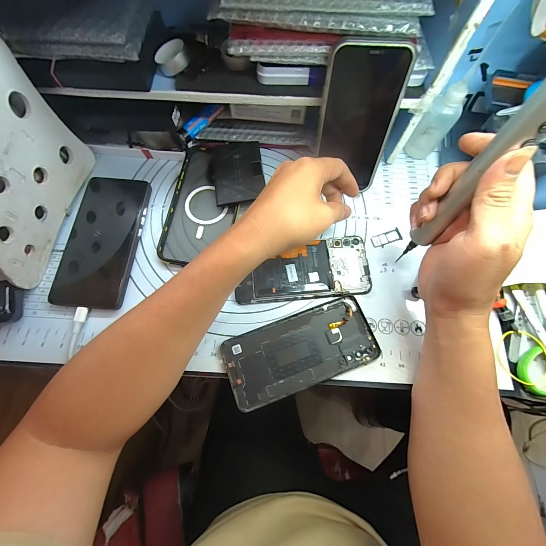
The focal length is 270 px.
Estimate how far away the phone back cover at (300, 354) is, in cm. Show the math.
Opposite edges: (228, 379), (368, 326)
True size across the line of sight ~ 15.9 cm
Size in pixels = sqrt((368 - 228)**2 + (379 - 326)**2) = 150 px
Distance = focal length * true size / size in pixels = 270 * 15.9 / 150 = 28.6 cm
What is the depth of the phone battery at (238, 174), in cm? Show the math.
Opposite edges: (238, 143), (238, 204)
True size across the line of sight ~ 7.6 cm
Size in pixels = 204 - 143 = 61 px
Distance = focal length * true size / size in pixels = 270 * 7.6 / 61 = 33.6 cm
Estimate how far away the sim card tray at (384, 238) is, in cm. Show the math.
Opposite edges: (372, 244), (400, 233)
True size across the line of sight ~ 3.7 cm
Size in pixels = sqrt((400 - 372)**2 + (244 - 233)**2) = 30 px
Distance = focal length * true size / size in pixels = 270 * 3.7 / 30 = 33.3 cm
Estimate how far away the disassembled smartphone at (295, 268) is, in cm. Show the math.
Opposite edges: (235, 290), (371, 278)
True size across the line of sight ~ 15.7 cm
Size in pixels = sqrt((371 - 235)**2 + (290 - 278)**2) = 137 px
Distance = focal length * true size / size in pixels = 270 * 15.7 / 137 = 30.9 cm
